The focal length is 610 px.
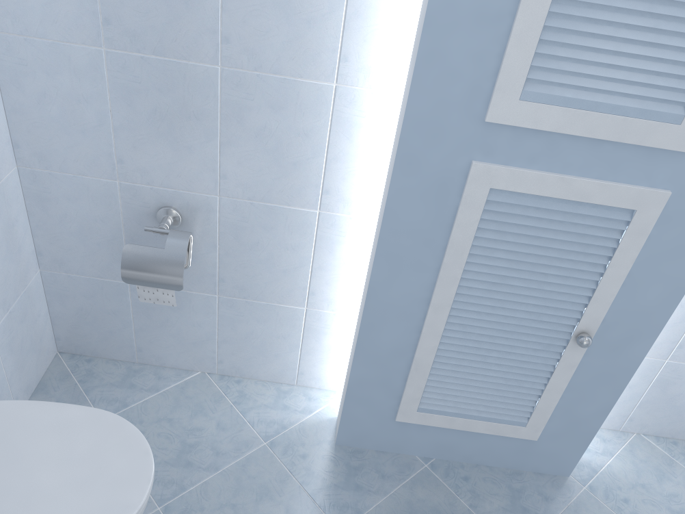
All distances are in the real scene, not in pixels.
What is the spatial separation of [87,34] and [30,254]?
654 mm

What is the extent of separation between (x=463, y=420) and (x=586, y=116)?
2.95ft

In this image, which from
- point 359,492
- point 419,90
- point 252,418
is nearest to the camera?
point 419,90

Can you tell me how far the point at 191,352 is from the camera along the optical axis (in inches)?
73.6

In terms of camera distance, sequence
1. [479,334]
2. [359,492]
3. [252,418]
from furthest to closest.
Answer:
[252,418]
[359,492]
[479,334]

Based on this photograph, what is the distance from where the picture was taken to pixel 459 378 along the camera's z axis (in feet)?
5.15

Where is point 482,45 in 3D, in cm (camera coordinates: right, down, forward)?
(25, -37, 106)

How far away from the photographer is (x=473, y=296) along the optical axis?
1.40m

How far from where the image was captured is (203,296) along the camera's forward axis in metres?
1.72

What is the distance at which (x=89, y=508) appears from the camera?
3.74 feet

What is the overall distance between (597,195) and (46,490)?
4.00 feet

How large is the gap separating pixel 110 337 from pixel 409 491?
100 cm

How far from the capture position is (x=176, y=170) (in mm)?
1482

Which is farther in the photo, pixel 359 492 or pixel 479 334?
pixel 359 492

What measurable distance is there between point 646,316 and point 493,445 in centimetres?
58

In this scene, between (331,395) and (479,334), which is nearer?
(479,334)

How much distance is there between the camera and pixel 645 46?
1044mm

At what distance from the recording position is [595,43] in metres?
1.04

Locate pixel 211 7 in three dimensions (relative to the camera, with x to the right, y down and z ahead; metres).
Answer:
(-0.27, -0.51, 1.24)

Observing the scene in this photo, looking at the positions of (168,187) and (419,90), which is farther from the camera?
(168,187)

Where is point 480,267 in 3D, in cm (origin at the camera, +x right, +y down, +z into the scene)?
(31, 2, 135)

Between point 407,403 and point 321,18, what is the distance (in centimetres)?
99

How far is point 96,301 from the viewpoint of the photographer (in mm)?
1764
